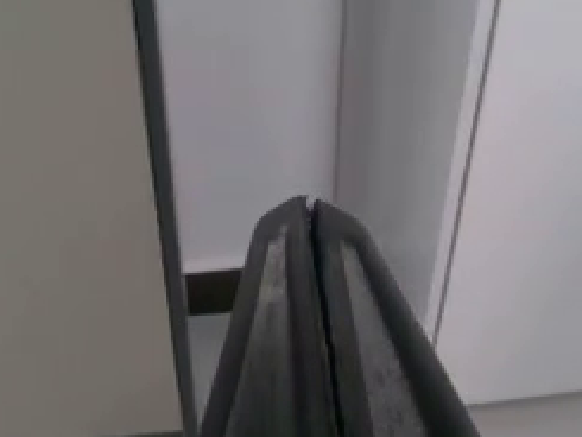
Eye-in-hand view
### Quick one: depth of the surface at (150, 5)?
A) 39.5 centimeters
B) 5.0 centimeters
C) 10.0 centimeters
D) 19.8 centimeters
A)

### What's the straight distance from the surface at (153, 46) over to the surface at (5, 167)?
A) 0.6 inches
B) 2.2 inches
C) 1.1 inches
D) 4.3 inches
D)

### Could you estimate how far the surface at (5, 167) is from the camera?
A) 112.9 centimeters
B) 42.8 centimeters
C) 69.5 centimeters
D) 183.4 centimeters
B)

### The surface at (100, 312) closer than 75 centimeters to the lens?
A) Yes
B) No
A)

